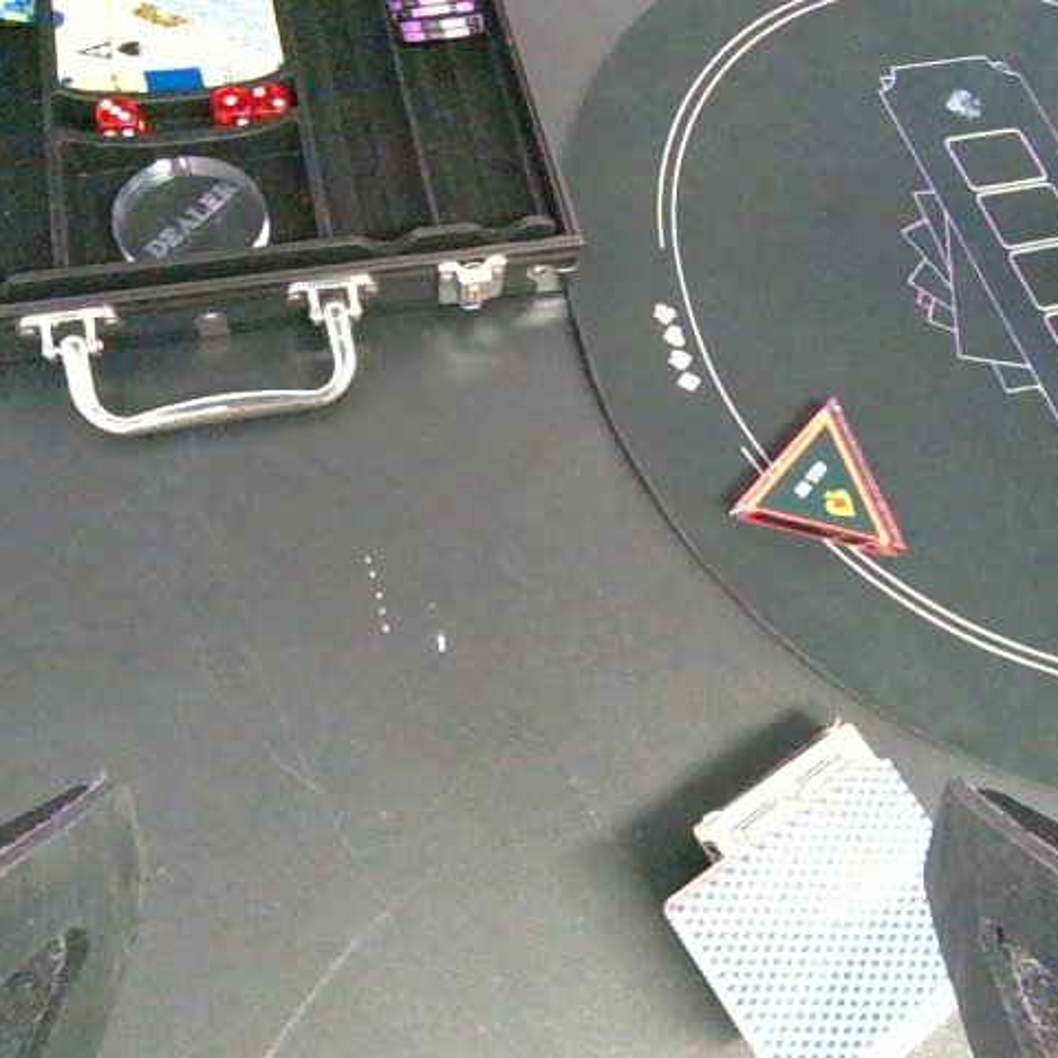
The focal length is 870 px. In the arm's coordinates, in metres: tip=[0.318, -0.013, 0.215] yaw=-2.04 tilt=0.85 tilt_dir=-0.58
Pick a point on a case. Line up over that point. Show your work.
Case: pixel (406, 177)
Going straight down, the gripper lands at: (455, 876)
Offset right in the picture ≈ -0.034 m
Offset up in the picture ≈ 0.280 m
Picture right, in the arm's axes = (cos(yaw), sin(yaw)) = (cos(-2.04), sin(-2.04)) = (-0.452, -0.892)
Picture up, in the arm's axes = (-sin(yaw), cos(yaw)) = (0.892, -0.452)
Move = offset right × picture right + offset up × picture up = -0.034 × (-0.452, -0.892) + 0.280 × (0.892, -0.452) = (0.265, -0.096) m
Target = tip + move = (0.318, -0.013) + (0.265, -0.096) = (0.583, -0.109) m
Length of the move = √(0.265² + (-0.096)²) = 0.282 m
Lined up already (within 0.02 m)? 0.282 ≥ 0.02, so no
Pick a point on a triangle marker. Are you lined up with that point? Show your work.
Triangle marker: pixel (818, 490)
Going straight down, the gripper lands at: (455, 876)
Offset right in the picture ≈ 0.139 m
Offset up in the picture ≈ 0.146 m
Picture right, in the arm's axes = (cos(yaw), sin(yaw)) = (cos(-2.04), sin(-2.04)) = (-0.452, -0.892)
Picture up, in the arm's axes = (-sin(yaw), cos(yaw)) = (0.892, -0.452)
Move = offset right × picture right + offset up × picture up = 0.139 × (-0.452, -0.892) + 0.146 × (0.892, -0.452) = (0.067, -0.190) m
Target = tip + move = (0.318, -0.013) + (0.067, -0.190) = (0.385, -0.203) m
Length of the move = √(0.067² + (-0.190)²) = 0.201 m
Lined up (within 0.02 m)? 0.201 ≥ 0.02, so no
